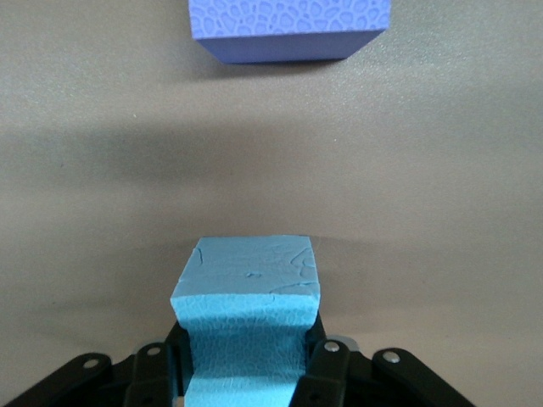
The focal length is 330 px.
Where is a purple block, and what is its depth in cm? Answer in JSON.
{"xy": [243, 31], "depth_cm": 9.1}
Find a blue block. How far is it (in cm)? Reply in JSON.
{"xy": [246, 297], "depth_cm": 12.9}
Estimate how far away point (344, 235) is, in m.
0.17
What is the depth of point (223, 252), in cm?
16.0
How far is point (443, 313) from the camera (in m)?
0.19
